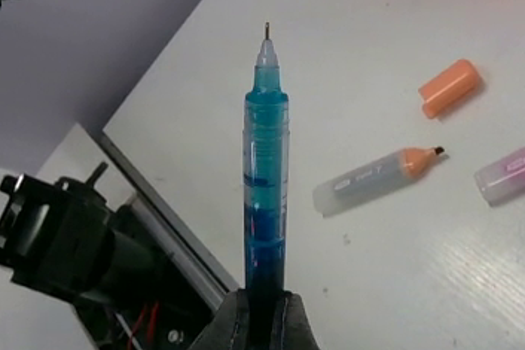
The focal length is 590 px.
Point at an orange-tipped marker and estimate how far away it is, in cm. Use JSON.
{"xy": [402, 167], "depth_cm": 41.0}
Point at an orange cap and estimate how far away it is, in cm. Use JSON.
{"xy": [458, 81], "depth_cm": 40.6}
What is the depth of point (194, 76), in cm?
62.6
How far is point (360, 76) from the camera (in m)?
0.48
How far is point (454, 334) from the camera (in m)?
0.35
